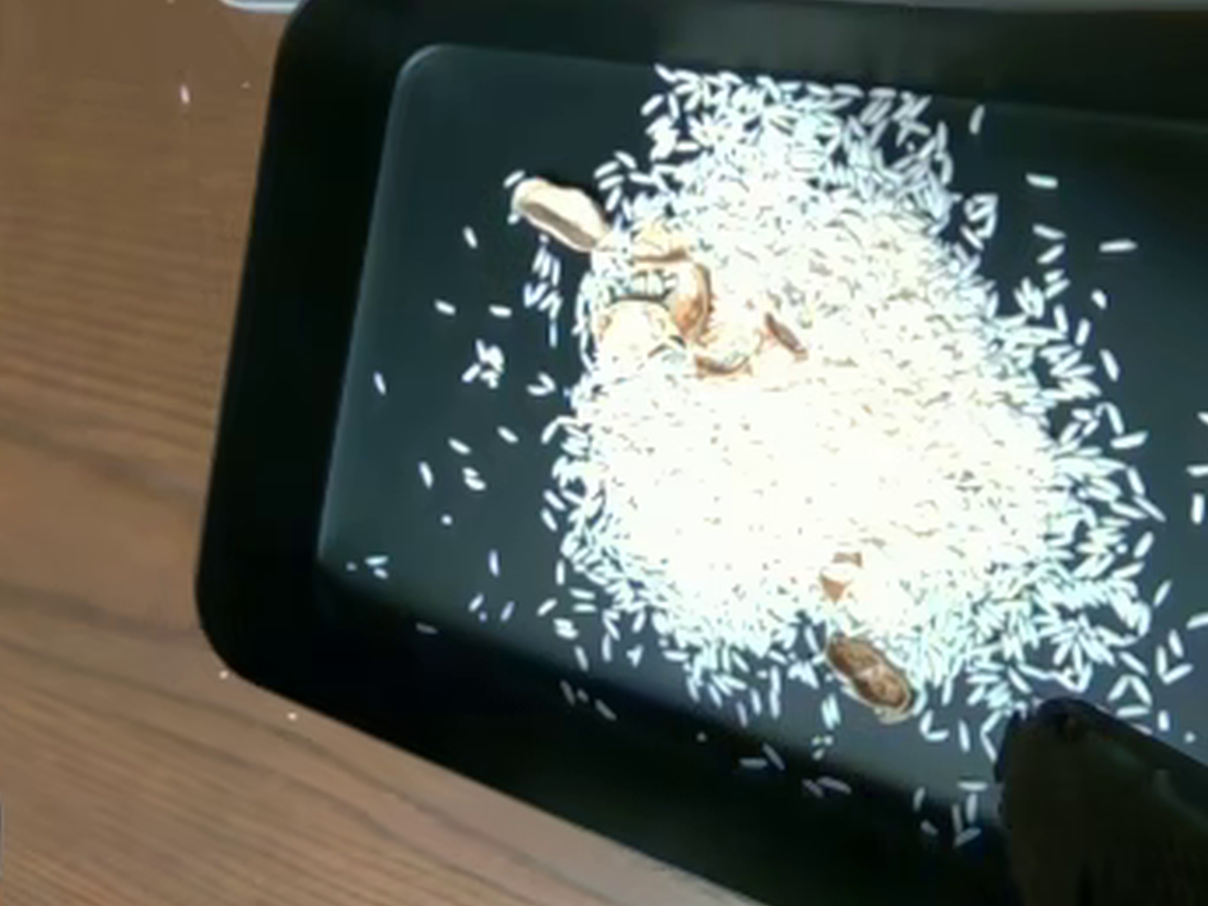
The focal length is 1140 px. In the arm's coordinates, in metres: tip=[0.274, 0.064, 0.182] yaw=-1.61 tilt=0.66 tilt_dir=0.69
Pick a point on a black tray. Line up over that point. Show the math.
Black tray: pixel (323, 435)
Where the gripper would land: (852, 528)
Gap right in the image: about -0.148 m
Gap up in the image: about 0.017 m
Image right, in the arm's axes = (cos(yaw), sin(yaw)) = (cos(-1.61), sin(-1.61)) = (-0.039, -0.999)
Image up, in the arm's axes = (-sin(yaw), cos(yaw)) = (0.999, -0.039)
Move = gap right * image right + gap up * image up = -0.148 * (-0.039, -0.999) + 0.017 * (0.999, -0.039) = (0.023, 0.147) m
Target = tip + move = (0.274, 0.064) + (0.023, 0.147) = (0.297, 0.211) m
Length of the move = sqrt(0.023^2 + 0.147^2) = 0.149 m
Lined up already (within 0.02 m)? 0.149 >= 0.02, so no
